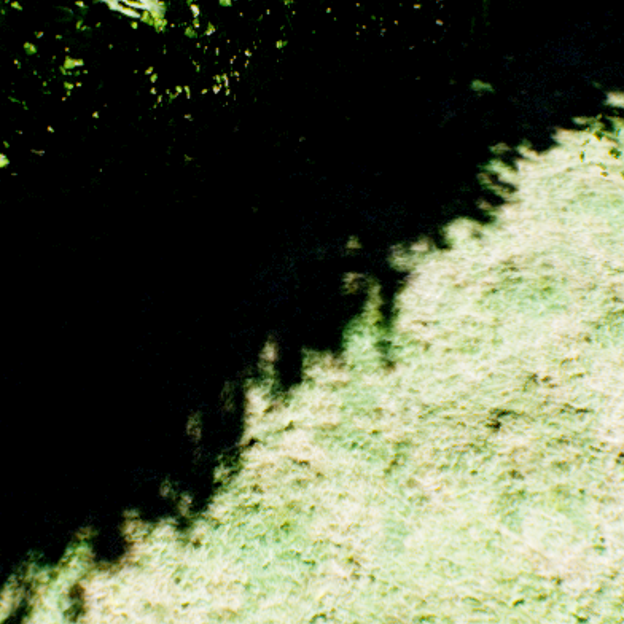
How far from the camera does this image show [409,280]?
4.10 metres

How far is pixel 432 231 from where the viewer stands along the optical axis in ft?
14.7

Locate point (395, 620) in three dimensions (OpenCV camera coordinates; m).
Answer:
(0.40, 1.57, 2.98)

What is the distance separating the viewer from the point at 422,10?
526 cm

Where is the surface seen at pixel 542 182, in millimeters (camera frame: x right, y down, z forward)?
(2140, -1261, 4982)

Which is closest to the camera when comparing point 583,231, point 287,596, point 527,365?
point 287,596

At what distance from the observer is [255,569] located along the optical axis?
3026mm

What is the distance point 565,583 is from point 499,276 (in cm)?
201

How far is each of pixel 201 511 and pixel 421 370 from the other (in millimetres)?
1741

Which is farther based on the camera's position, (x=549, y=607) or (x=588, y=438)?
(x=588, y=438)

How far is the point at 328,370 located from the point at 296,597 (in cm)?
139

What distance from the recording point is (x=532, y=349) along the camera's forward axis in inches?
152

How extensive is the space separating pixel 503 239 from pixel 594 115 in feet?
8.75

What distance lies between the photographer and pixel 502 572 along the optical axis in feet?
10.4

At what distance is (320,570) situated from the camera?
10.1ft

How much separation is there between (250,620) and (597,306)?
3158 mm

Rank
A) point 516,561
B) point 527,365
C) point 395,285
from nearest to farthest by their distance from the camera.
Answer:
point 516,561
point 527,365
point 395,285

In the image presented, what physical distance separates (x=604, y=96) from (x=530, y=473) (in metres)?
4.94

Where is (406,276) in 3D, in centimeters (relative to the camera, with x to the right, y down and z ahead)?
(72, -31, 413)

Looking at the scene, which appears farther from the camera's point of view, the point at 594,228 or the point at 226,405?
the point at 594,228

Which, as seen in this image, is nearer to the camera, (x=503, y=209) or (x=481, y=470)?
(x=481, y=470)

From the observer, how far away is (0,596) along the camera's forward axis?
2812mm

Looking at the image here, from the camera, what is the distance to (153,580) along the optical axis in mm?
2898
